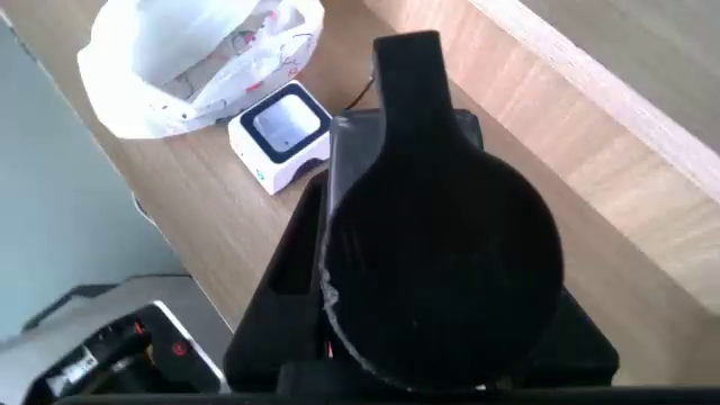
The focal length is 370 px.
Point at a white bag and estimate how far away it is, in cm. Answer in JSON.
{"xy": [183, 60], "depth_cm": 52.9}
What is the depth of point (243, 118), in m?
0.442
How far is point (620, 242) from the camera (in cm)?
49.7
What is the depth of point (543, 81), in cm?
45.9
